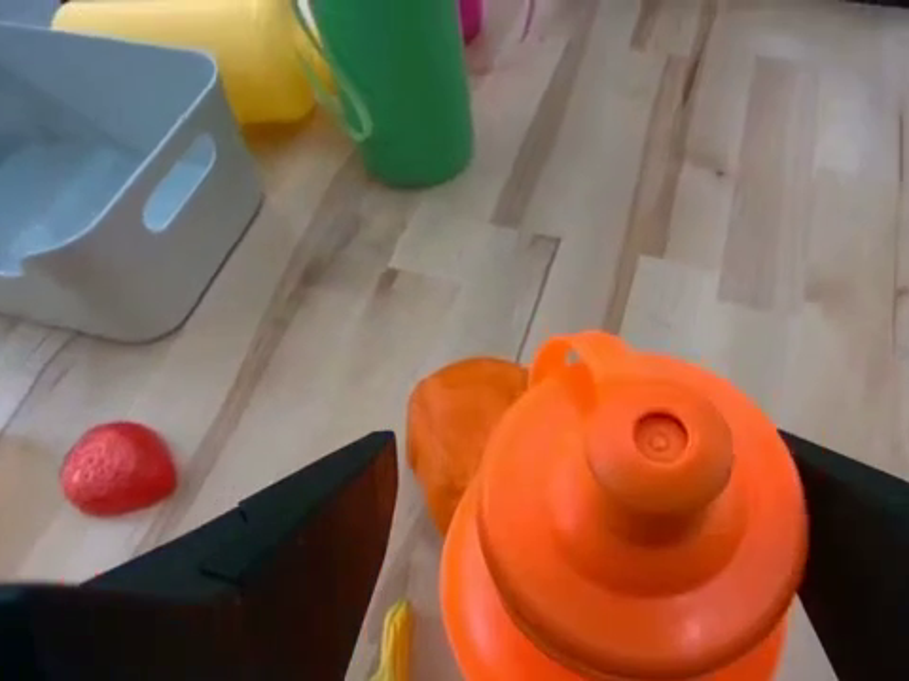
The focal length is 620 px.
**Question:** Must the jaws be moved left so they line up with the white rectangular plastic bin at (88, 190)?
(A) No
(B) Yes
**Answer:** B

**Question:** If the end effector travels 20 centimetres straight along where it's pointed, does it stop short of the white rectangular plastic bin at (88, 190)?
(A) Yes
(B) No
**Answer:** A

